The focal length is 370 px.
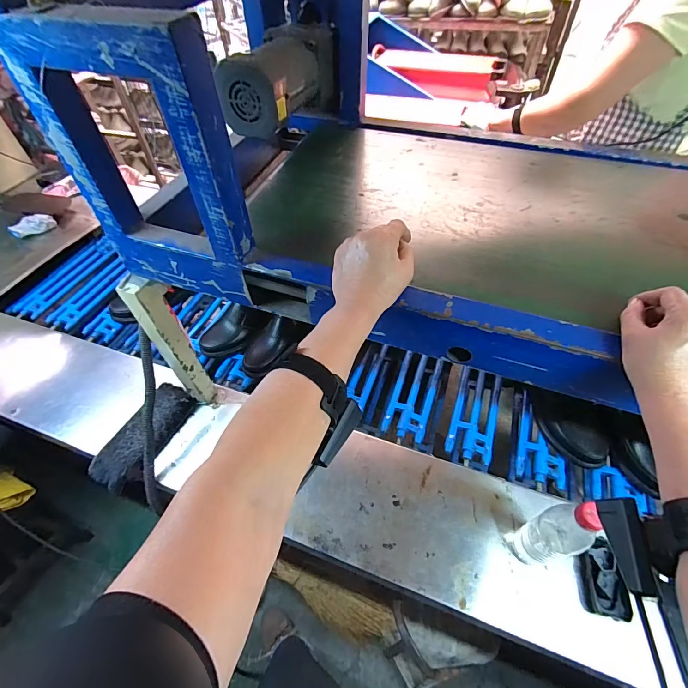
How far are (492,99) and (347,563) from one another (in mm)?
1496

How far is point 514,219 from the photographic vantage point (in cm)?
51.7

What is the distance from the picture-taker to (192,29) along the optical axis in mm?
303

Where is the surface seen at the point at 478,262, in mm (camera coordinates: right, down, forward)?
(173, -105, 474)

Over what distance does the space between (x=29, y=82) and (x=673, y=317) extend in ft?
2.166

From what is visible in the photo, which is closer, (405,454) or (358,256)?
(358,256)

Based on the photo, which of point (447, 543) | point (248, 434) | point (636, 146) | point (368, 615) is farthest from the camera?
point (368, 615)

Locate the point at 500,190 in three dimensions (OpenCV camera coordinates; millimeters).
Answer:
(240, -235, 563)

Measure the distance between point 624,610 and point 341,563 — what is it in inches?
16.71

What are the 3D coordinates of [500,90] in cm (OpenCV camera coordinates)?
(54.9, -88.7, 128.3)

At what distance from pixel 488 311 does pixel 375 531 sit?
44.7cm

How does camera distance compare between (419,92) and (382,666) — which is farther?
(419,92)

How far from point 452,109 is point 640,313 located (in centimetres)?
92.2

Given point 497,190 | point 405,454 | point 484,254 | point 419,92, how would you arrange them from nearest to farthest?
1. point 484,254
2. point 497,190
3. point 405,454
4. point 419,92

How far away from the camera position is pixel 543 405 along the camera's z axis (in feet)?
2.548

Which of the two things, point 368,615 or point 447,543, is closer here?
point 447,543

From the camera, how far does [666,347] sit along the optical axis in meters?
0.324

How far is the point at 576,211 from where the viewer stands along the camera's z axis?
522 mm

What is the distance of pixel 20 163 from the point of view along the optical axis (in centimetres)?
133.2

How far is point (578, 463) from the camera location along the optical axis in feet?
2.369

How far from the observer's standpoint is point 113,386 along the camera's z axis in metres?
0.832

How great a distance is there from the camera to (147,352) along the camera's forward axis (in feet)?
2.109

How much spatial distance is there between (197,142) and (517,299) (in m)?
0.388
